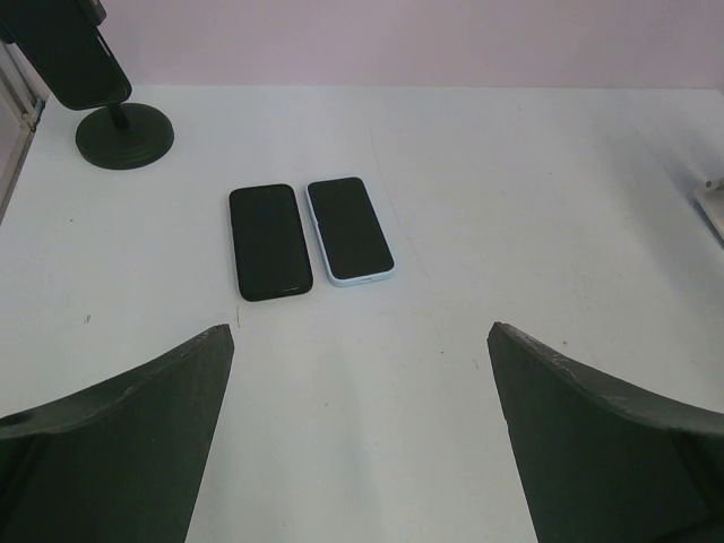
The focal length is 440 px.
sideways move to the phone near (269, 246) ... 100 mm left
the phone near (269, 246) distance from viewpoint ... 475 mm
